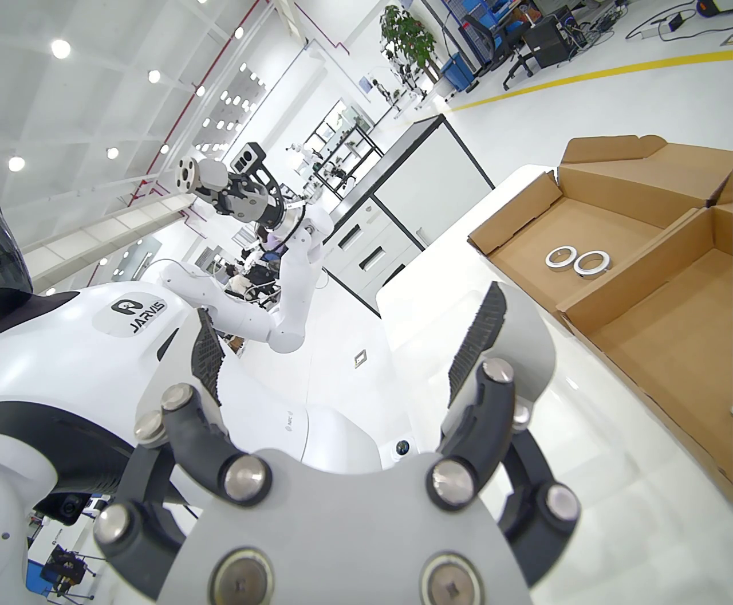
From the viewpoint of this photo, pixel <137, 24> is 3245 mm away.
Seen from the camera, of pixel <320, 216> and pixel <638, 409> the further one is pixel <320, 216>.
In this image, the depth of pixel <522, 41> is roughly 3194 mm.
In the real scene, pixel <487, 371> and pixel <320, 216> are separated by 548 mm, point to point.
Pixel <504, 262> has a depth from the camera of 578 mm.
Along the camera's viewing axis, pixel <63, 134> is 3451 mm out.
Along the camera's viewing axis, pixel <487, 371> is 72 mm out.
